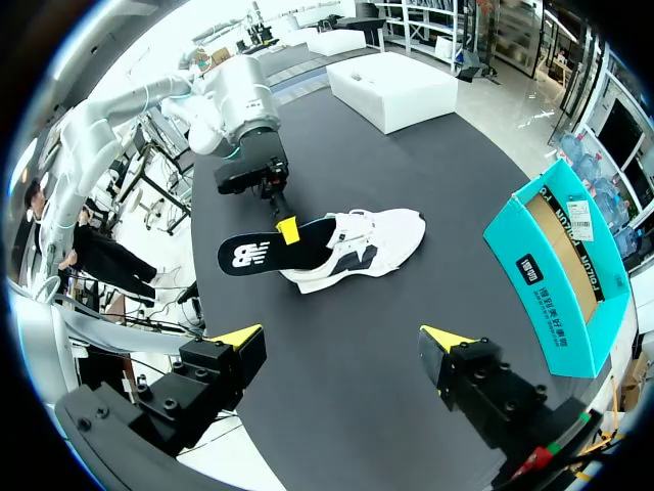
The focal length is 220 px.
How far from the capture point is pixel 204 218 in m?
0.58

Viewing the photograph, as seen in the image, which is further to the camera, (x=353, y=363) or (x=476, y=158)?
(x=476, y=158)

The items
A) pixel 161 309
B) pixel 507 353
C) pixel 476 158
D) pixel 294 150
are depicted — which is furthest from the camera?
pixel 161 309

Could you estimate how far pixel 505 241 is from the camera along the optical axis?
0.33m

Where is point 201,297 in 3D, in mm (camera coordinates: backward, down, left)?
(-477, 122, 376)

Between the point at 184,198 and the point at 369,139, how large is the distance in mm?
1973

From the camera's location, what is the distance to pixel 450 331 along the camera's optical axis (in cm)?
35.1

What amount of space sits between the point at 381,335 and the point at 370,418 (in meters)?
0.17

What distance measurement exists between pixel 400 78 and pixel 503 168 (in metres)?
0.40

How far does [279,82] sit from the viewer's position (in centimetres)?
91.0

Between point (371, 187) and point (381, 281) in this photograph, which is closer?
point (381, 281)

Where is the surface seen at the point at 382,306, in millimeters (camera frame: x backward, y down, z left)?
(-395, 104, -77)

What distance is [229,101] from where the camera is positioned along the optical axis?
254mm

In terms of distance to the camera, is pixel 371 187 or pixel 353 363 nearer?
pixel 353 363

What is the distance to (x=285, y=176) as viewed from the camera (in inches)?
11.35

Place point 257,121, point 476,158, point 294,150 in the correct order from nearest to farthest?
point 257,121 < point 476,158 < point 294,150

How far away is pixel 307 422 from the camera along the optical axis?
32.9 cm

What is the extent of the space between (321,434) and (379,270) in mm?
361

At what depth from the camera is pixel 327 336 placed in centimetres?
39.3

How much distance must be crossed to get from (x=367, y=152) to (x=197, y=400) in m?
0.60

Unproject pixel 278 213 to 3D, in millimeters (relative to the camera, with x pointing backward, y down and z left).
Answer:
(-301, -56, 93)

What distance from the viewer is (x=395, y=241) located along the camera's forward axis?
38.6 centimetres

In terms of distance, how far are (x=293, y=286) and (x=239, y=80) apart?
42.4cm
